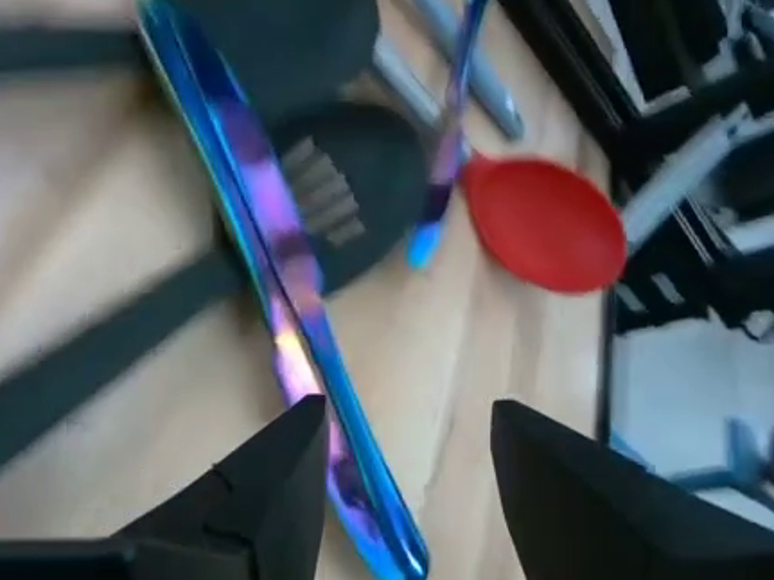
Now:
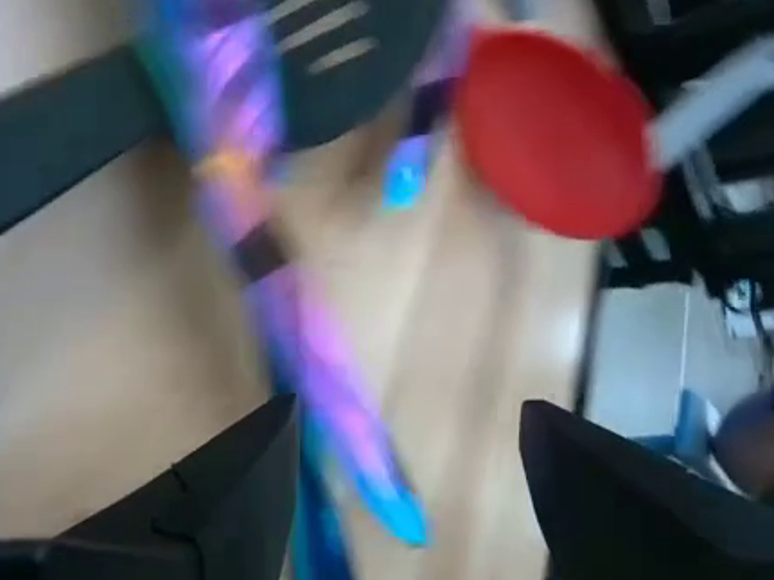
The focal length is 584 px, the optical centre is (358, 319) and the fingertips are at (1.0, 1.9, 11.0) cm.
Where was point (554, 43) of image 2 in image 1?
[540, 161]
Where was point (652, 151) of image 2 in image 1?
[624, 226]
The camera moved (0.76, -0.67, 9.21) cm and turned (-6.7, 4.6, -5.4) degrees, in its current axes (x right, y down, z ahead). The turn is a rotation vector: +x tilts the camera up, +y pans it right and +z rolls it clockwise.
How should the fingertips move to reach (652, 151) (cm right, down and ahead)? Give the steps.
Match in image 1: (624, 226)
Lens distortion: small
Corrected for the turn = (624, 226) rotated by (6.7, -4.6, 5.4) degrees = (585, 182)
Disparity in x = 585 - 652 = -67 px
Pixels from centre = 585 - 358 = 227 px
Depth = (focal length * move right - pixels from centre * move ahead) / disparity = (584 * 0.76 - 227 * 9.21) / (-67) = (443.84 - 2090.67) / (-67) = -1646.83 / (-67) = 24.6 cm
Right of the camera ≈ 12.5 cm
Down from the camera ≈ -7.2 cm
From the fingertips = (right, down, depth) - fingertips = (12.5, -7.2, 24.6) - (1.0, 1.9, 11.0) = (11.5, -9.1, 13.6) cm
Between the fingers? no
